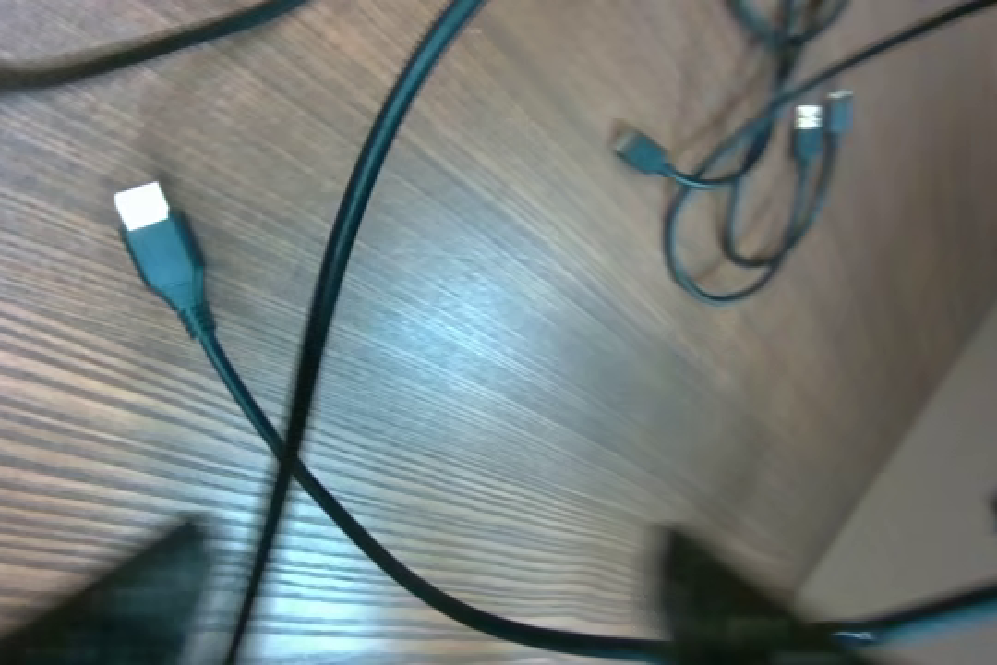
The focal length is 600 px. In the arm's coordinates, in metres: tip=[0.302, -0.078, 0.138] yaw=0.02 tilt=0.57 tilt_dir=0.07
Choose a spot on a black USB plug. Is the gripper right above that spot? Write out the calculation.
Black USB plug: at (157, 237)
Spot straight below the gripper: (205, 271)
Offset right in the picture ≈ -0.015 m
Offset up in the picture ≈ 0.018 m
Picture right, in the arm's axes = (cos(yaw), sin(yaw)) = (cos(0.02), sin(0.02)) = (1.000, 0.020)
Picture up, in the arm's axes = (-sin(yaw), cos(yaw)) = (-0.020, 1.000)
Move = offset right · picture right + offset up · picture up = -0.015 · (1.000, 0.020) + 0.018 · (-0.020, 1.000) = (-0.015, 0.018) m
Goal = tip + move = (0.302, -0.078) + (-0.015, 0.018) = (0.287, -0.060) m
Length of the move = √((-0.015)² + 0.018²) = 0.023 m
Lined up (within 0.02 m)? 0.023 ≥ 0.02, so no
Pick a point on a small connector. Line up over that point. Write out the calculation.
Small connector: at (643, 154)
Spot straight below the gripper: (205, 271)
Offset right in the picture ≈ 0.224 m
Offset up in the picture ≈ 0.028 m
Picture right, in the arm's axes = (cos(yaw), sin(yaw)) = (cos(0.02), sin(0.02)) = (1.000, 0.020)
Picture up, in the arm's axes = (-sin(yaw), cos(yaw)) = (-0.020, 1.000)
Move = offset right · picture right + offset up · picture up = 0.224 · (1.000, 0.020) + 0.028 · (-0.020, 1.000) = (0.223, 0.032) m
Goal = tip + move = (0.302, -0.078) + (0.223, 0.032) = (0.525, -0.046) m
Length of the move = √(0.223² + 0.032²) = 0.225 m
Lined up to begin with (within 0.02 m)? 0.225 ≥ 0.02, so no
